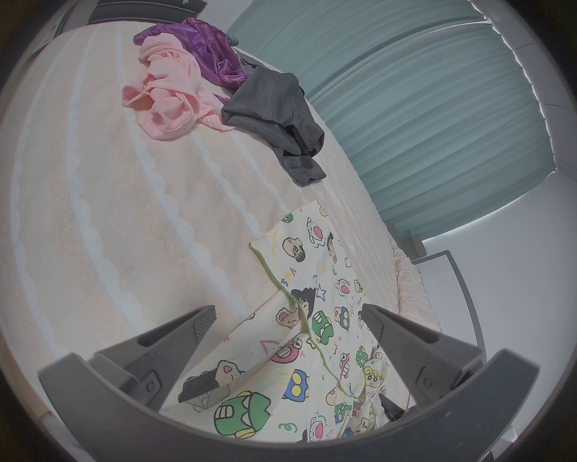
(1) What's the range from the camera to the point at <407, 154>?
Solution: Roughly 1.041m.
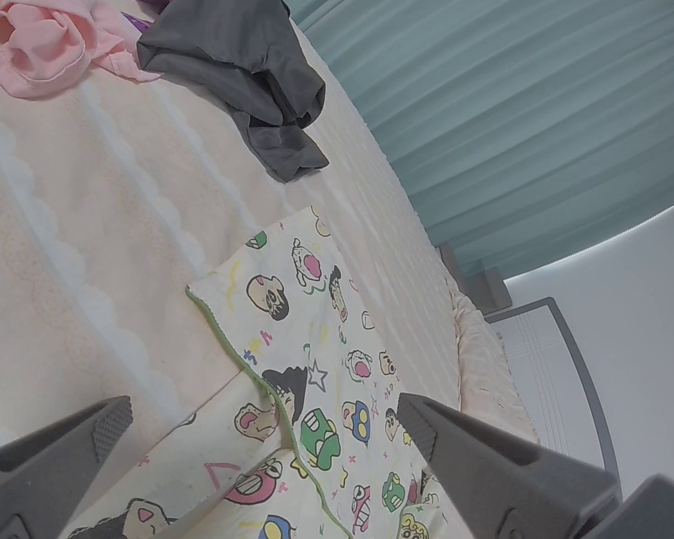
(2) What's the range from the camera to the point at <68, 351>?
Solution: Roughly 0.090m.
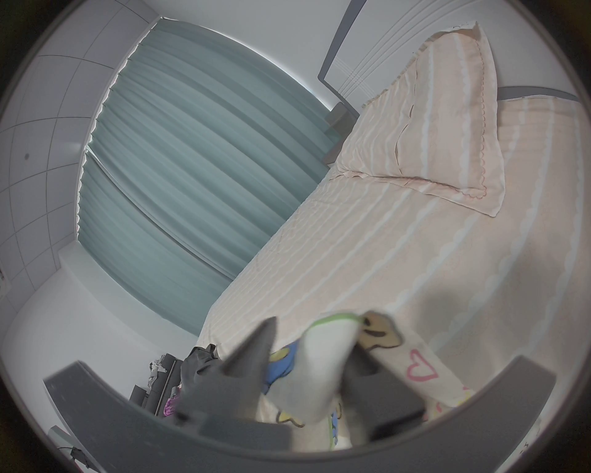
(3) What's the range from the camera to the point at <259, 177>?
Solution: Roughly 1.227m.
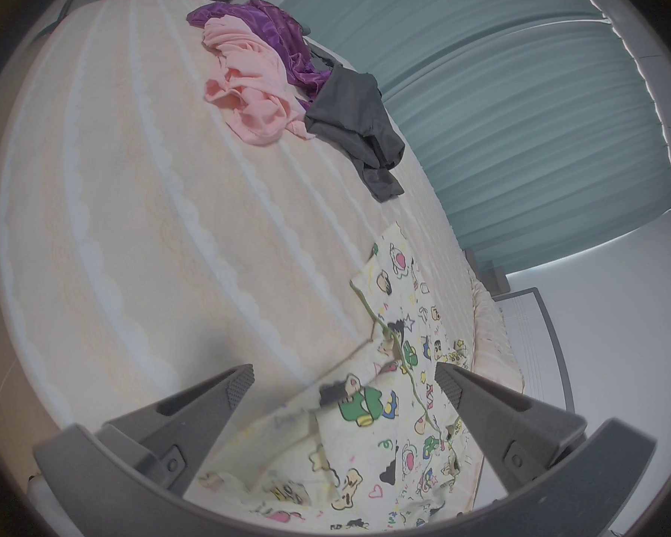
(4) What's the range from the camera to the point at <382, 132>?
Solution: Roughly 0.354m.
